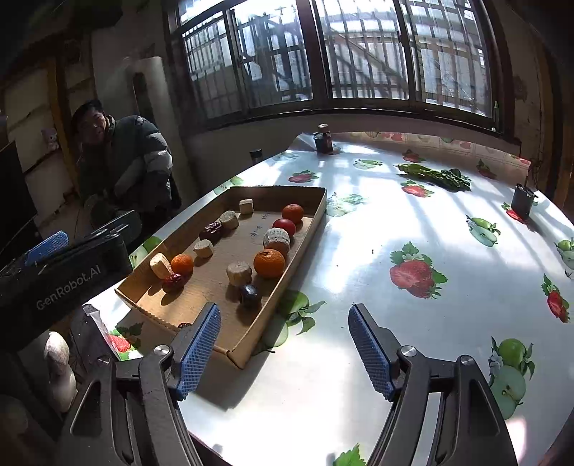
(1) From the viewpoint of this shot, is the tray at pixel (309, 233) under 60 cm away?
Solution: Yes
(2) Taking depth into account, what's the distance between the dark round fruit at pixel (249, 293) and the surface at (235, 247) (cm)?
Solution: The distance separating the dark round fruit at pixel (249, 293) and the surface at (235, 247) is roughly 11.7 cm.
(3) I want to know how far the surface at (225, 331) is from the camera. Report lengths in cm.
Solution: The depth of the surface at (225, 331) is 20.6 cm.
(4) Could you estimate how far the surface at (342, 252) is from the camera (cm)?
Solution: The surface at (342, 252) has a depth from the camera of 27.9 cm.
(5) Of the surface at (448, 120) and the surface at (305, 327), which lies nearer to the camera?
Solution: Between the surface at (448, 120) and the surface at (305, 327), the one more in the foreground is the surface at (305, 327).
(6) How far off is the tray at pixel (309, 233) from the surface at (448, 120) (cm)?
Solution: The actual distance between the surface at (448, 120) and the tray at pixel (309, 233) is close to 127.9 cm.
(7) Can you tell how far the surface at (284, 277) is from the camera (cm)?
Solution: The surface at (284, 277) has a depth from the camera of 21.4 cm.
